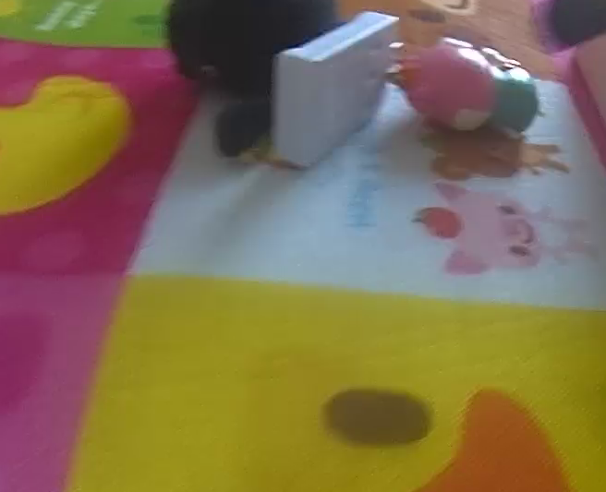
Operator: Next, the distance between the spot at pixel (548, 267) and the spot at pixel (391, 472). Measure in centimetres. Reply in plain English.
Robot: The real-world distance between the spot at pixel (548, 267) and the spot at pixel (391, 472) is approximately 11.2 centimetres.
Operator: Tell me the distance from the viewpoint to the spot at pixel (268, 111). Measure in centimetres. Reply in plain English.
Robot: The spot at pixel (268, 111) appears at a camera distance of 28.7 centimetres.
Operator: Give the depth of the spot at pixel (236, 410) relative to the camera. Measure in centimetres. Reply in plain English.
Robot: The camera sees the spot at pixel (236, 410) at a depth of 19.3 centimetres.
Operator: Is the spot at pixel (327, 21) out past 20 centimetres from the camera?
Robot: yes
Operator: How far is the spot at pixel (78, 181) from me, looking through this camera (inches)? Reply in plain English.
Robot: In this image, the depth of the spot at pixel (78, 181) is roughly 11.0 inches.
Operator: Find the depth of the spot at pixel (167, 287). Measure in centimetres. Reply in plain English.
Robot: From where the picture was taken, the spot at pixel (167, 287) is about 23.0 centimetres away.
